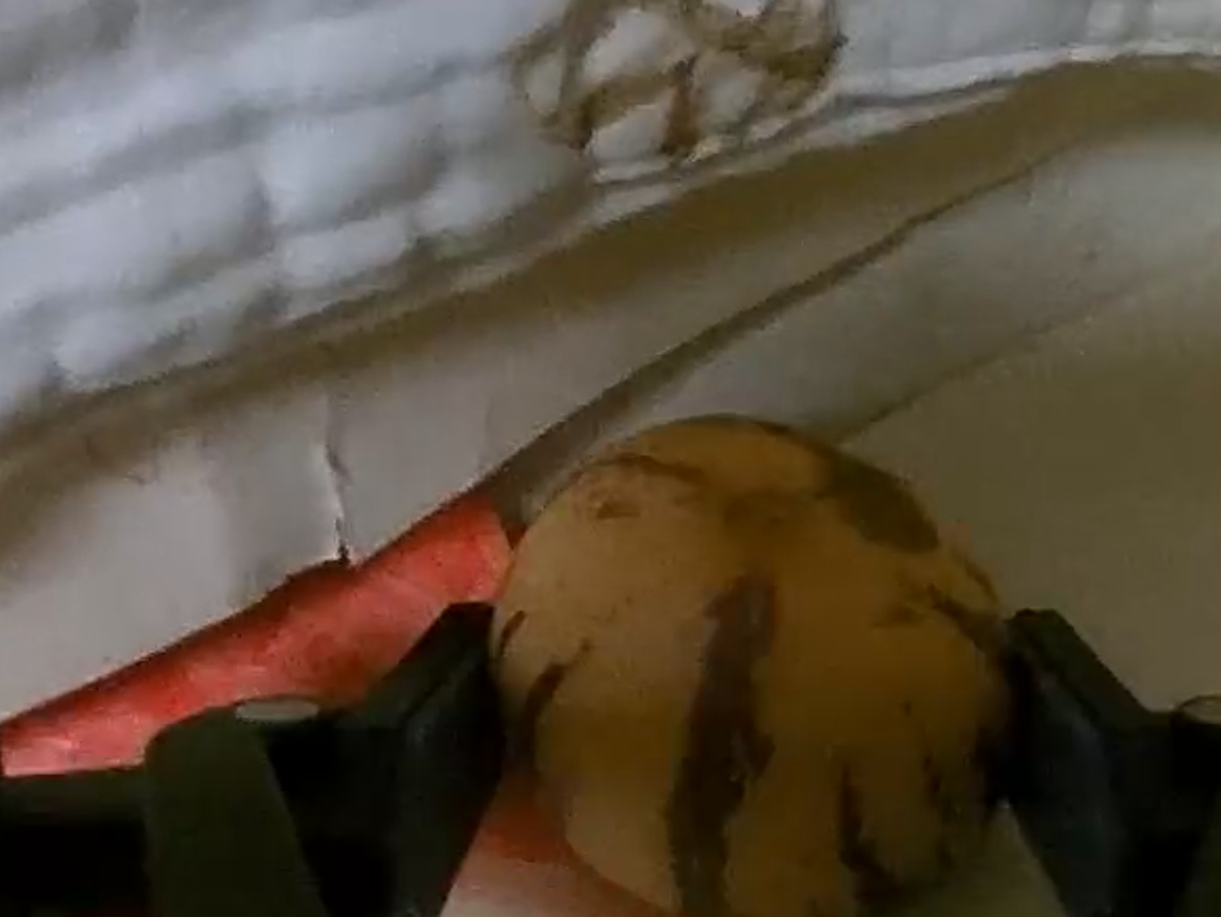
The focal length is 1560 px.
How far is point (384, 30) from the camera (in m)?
0.113
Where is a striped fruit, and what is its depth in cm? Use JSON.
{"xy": [758, 668], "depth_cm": 13.1}
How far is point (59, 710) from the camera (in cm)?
15.7
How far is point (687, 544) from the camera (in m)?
0.136
